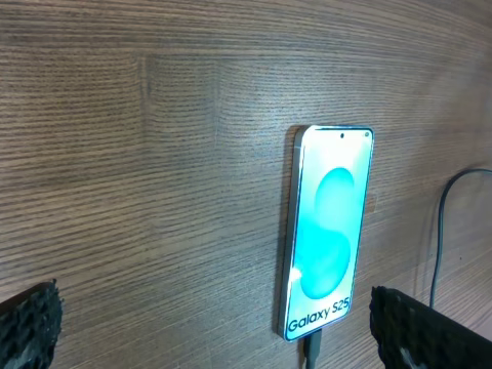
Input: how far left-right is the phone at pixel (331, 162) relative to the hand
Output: right 6.9 cm
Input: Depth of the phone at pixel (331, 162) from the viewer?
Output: 20.7 cm
